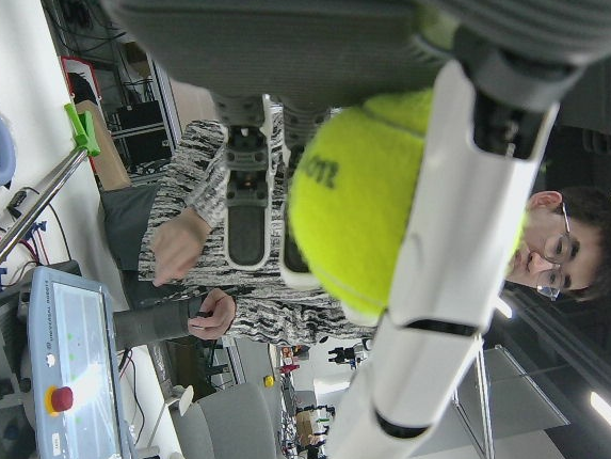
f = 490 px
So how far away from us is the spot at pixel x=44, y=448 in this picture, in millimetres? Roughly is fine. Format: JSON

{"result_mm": 591}

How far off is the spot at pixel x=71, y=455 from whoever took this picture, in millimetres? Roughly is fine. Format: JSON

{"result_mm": 646}

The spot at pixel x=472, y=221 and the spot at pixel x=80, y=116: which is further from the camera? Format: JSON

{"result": "spot at pixel x=80, y=116"}

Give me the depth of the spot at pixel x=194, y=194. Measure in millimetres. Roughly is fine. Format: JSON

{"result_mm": 1034}

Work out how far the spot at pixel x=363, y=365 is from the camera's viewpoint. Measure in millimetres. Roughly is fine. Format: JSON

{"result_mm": 97}

